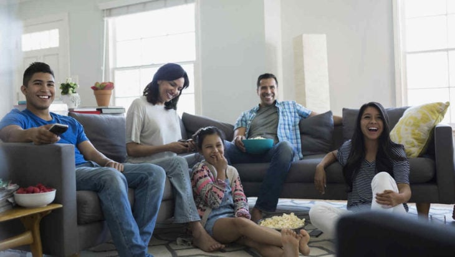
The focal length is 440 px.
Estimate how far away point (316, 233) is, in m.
2.566
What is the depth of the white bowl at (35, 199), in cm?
168.3
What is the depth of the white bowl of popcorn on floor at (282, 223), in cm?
235.5
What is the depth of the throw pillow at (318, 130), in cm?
341.4
